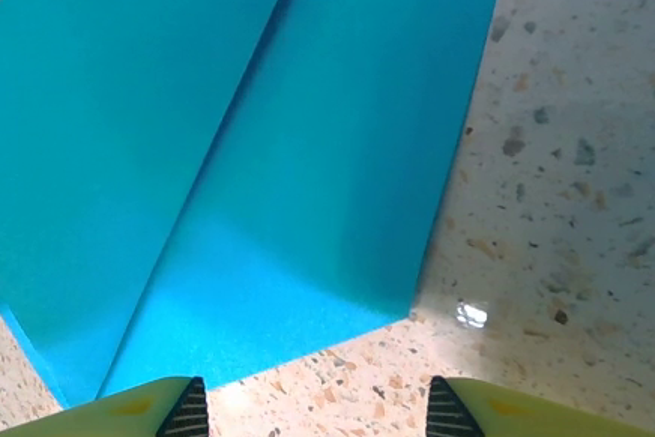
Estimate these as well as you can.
### Along the approach vector, what's the offset from the TCP to the partly teal-blue paper sheet near (287, 256)?
1.2 inches

### Where is the partly teal-blue paper sheet near (287, 256) left-right relative to the gripper fingers, and how far?
0.2 inches left

